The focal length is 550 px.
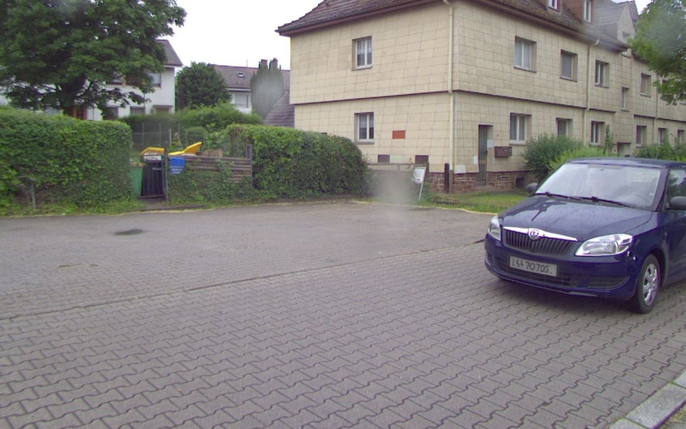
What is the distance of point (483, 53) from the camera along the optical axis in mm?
17962

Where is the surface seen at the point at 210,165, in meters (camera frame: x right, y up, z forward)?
(-3.46, 1.23, 14.29)

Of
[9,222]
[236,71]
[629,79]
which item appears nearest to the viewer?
[9,222]

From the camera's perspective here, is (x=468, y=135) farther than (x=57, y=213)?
Yes

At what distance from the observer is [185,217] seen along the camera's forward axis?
37.9 feet

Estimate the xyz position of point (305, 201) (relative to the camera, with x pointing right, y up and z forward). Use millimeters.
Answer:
(-1109, 372, 16288)

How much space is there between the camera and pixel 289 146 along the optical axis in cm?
1618

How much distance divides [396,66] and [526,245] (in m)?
14.1

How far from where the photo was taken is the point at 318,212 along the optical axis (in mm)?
13133

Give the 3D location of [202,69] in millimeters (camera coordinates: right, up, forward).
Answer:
(-13250, 13094, 50768)

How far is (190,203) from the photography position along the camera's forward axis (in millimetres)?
13559

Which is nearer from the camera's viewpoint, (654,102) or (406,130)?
(406,130)

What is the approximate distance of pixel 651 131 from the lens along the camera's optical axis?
1197 inches

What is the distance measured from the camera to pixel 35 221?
1024cm

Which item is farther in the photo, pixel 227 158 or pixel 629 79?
pixel 629 79

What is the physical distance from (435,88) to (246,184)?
22.8ft

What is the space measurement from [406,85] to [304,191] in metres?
5.20

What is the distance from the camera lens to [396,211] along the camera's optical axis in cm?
1416

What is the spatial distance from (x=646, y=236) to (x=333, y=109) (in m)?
16.7

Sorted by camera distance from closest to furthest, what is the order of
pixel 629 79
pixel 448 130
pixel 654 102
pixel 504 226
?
pixel 504 226
pixel 448 130
pixel 629 79
pixel 654 102

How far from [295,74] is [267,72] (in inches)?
579

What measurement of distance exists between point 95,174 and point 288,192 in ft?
18.3

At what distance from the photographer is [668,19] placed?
13371 mm
